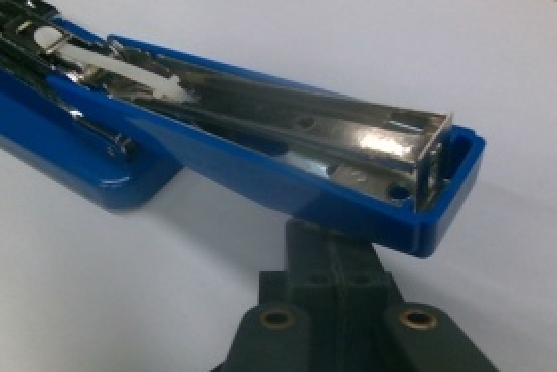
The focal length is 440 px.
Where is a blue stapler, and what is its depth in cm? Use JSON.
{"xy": [113, 109], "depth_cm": 11.5}
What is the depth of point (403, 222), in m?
0.072
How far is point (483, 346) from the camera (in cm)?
10.6
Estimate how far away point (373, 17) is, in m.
0.185
